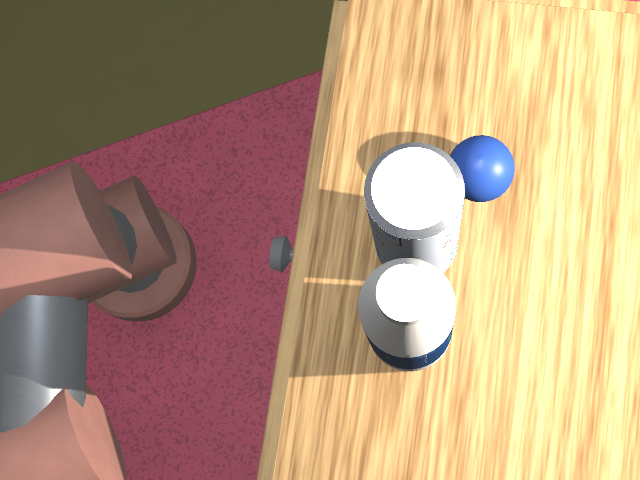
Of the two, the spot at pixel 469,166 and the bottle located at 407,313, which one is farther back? the spot at pixel 469,166
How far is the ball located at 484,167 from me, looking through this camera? 60.9 cm
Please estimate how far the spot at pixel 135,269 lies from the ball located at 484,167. 39.1 cm
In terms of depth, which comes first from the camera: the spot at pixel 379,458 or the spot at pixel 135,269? the spot at pixel 379,458
